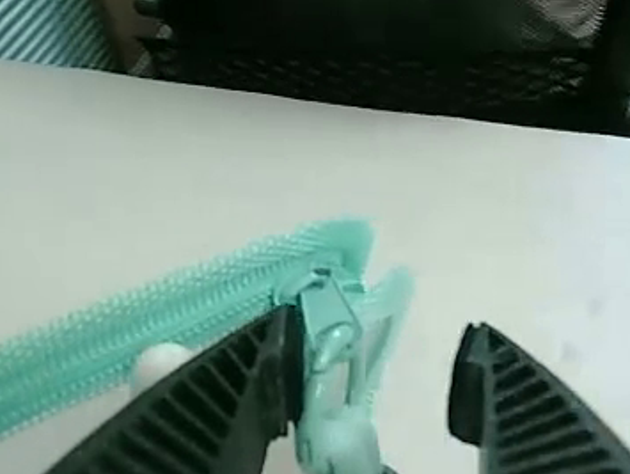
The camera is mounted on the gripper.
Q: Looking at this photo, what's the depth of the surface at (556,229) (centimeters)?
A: Roughly 35.6cm from the viewpoint.
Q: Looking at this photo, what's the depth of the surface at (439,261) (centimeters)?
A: Roughly 35.0cm from the viewpoint.
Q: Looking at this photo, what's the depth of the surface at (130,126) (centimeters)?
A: Roughly 40.2cm from the viewpoint.
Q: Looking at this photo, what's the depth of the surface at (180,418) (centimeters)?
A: Roughly 11.0cm from the viewpoint.
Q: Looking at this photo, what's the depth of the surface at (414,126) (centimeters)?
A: Roughly 39.4cm from the viewpoint.
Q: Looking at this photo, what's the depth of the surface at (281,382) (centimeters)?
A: Roughly 13.0cm from the viewpoint.
